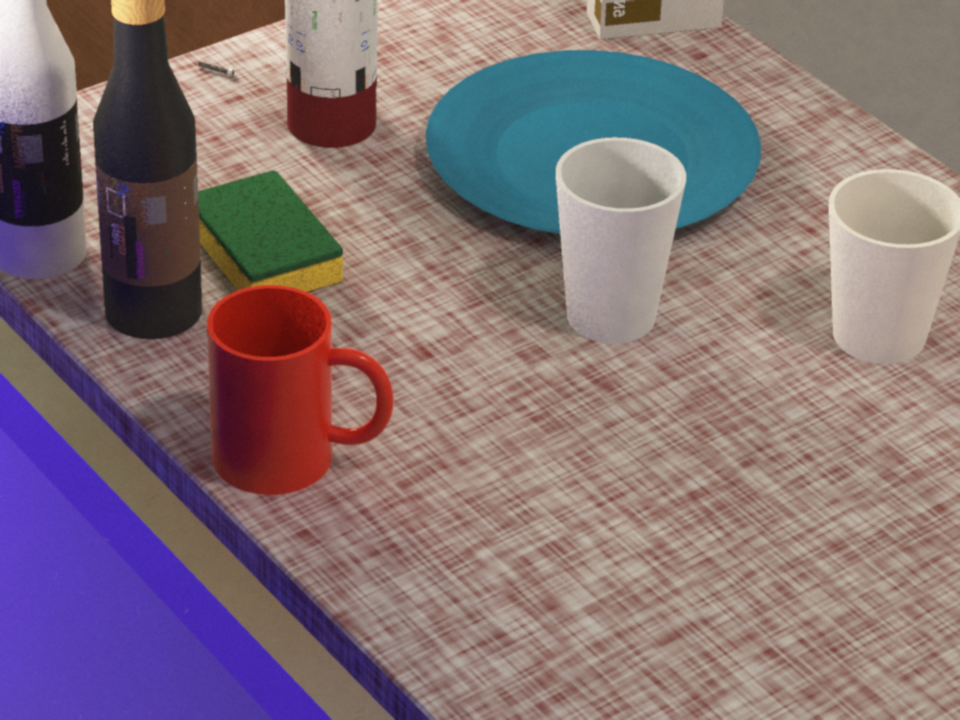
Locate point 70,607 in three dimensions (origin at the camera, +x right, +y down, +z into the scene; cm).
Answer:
(-18.9, 11.5, 137.3)

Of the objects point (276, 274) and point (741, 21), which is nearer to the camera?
point (276, 274)

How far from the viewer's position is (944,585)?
1647mm

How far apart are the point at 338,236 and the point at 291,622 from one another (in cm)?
82.0

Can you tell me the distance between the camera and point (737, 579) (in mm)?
1647

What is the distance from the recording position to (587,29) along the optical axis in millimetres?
2098

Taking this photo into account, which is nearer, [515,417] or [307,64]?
[515,417]

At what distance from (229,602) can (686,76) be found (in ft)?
2.771

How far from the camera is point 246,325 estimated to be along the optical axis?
1.696m

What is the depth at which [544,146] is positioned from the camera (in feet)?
6.473

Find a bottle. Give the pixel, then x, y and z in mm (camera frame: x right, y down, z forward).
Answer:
[147,183], at (-194, -103, 1732)

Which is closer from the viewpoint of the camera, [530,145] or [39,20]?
[39,20]

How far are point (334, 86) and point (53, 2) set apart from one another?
54.98 inches

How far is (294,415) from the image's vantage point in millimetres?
1661

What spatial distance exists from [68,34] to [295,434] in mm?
1684

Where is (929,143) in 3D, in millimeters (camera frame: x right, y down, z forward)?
(497, -240, 3283)

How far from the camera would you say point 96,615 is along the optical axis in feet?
4.424

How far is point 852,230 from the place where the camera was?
1747 mm
